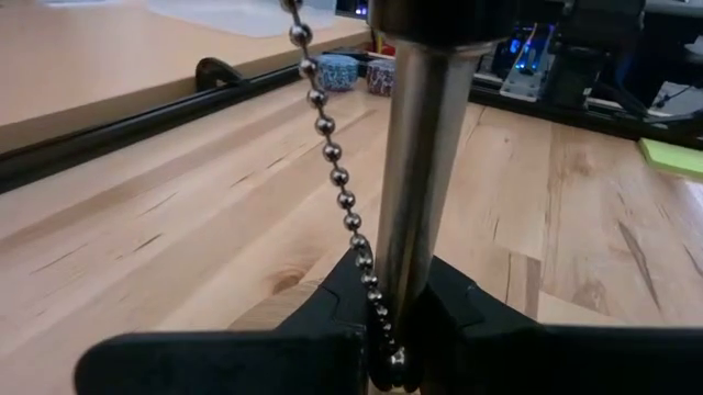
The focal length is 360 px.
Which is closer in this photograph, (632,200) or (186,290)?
(186,290)

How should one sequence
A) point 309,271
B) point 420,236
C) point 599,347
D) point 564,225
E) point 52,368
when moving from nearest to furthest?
1. point 599,347
2. point 420,236
3. point 52,368
4. point 309,271
5. point 564,225

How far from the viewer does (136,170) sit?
0.898 ft

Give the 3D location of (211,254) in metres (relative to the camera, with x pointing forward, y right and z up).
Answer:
(0.213, -0.086, -0.033)

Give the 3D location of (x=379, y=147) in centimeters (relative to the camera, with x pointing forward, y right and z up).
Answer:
(34.7, 2.4, 5.1)

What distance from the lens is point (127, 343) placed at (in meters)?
0.03

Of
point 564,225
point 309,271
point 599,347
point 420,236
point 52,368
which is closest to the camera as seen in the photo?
point 599,347

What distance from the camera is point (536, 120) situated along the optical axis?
0.45 meters

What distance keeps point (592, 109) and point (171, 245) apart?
50.7 centimetres

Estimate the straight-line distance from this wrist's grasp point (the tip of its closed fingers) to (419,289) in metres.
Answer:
0.04

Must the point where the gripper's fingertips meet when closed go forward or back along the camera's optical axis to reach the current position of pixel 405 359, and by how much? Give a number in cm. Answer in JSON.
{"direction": "back", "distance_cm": 3.1}

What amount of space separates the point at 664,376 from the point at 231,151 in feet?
1.02

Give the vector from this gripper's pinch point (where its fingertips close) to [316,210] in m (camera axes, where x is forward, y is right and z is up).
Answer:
(0.147, -0.037, 0.012)

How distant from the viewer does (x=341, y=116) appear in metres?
0.40

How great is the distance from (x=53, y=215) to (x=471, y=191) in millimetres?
304

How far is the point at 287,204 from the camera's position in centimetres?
25.9

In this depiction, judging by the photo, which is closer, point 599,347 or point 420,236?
point 599,347

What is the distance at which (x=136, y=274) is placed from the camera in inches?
7.69

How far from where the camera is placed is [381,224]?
71 millimetres

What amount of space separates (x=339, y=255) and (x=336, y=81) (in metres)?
0.32

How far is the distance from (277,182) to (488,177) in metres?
0.19

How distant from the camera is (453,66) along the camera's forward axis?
0.05 meters

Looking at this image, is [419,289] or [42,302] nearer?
[419,289]

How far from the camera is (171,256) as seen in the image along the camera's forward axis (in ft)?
0.69

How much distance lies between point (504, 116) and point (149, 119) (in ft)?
1.33

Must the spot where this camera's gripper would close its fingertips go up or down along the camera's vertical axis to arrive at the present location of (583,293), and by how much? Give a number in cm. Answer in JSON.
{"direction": "down", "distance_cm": 4.0}

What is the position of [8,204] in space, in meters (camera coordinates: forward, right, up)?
(0.229, -0.226, -0.003)
